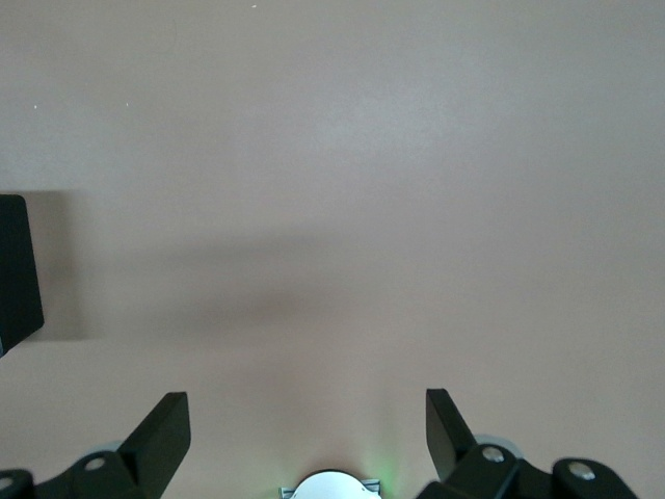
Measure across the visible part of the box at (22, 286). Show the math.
True size ≈ 22.2 cm
Edge pixels: (22, 197), (22, 340)
Size in pixels = 340 - 197 = 143 px
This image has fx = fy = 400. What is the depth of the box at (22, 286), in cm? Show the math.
Distance = focal length · true size / size in pixels = 400 · 22.2 / 143 = 62.1 cm
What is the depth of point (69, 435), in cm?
71.6
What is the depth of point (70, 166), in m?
0.62
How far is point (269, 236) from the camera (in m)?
0.65
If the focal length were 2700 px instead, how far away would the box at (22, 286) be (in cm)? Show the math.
Distance = focal length · true size / size in pixels = 2700 · 22.2 / 143 = 419.2 cm
